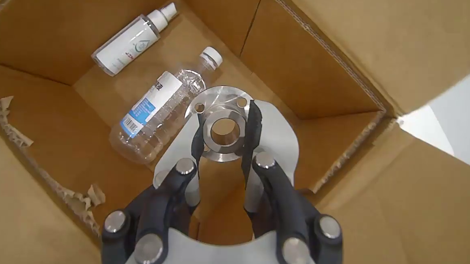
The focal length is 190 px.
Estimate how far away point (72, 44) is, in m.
0.231
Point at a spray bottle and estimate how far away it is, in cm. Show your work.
Position in the image: (129, 41)
Edges: (100, 67), (175, 6)
Apparent size = sqrt((175 - 100)^2 + (67 - 6)^2) = 97 px
Physical size: about 13.9 cm
Depth = focal length * physical size / apparent size = 190 * 13.9 / 97 = 27.2 cm
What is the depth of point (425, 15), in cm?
11.8
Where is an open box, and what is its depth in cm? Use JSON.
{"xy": [298, 53], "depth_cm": 17.8}
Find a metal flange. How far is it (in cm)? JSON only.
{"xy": [217, 98], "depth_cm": 12.5}
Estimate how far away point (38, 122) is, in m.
0.173
